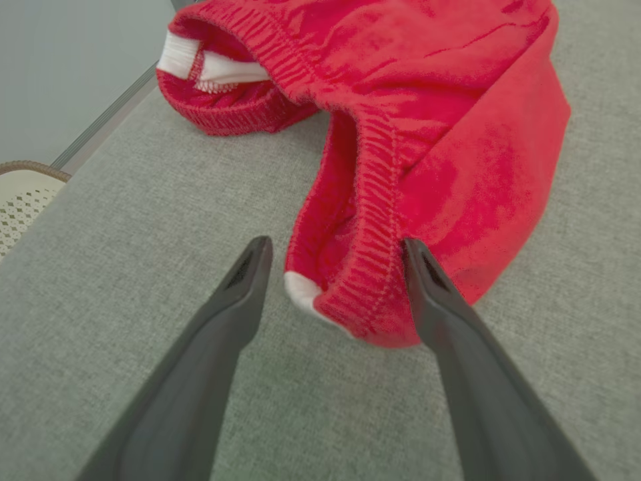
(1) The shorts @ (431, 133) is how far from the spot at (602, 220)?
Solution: It's about 7.9cm.
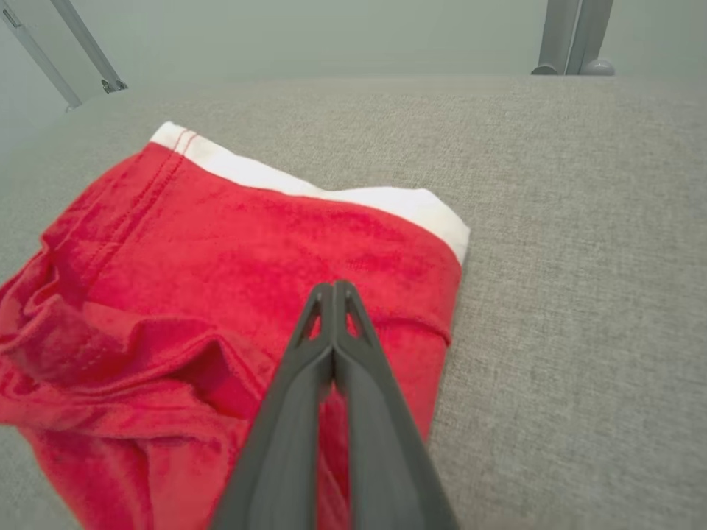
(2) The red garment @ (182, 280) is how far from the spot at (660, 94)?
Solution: It's about 30.4cm.
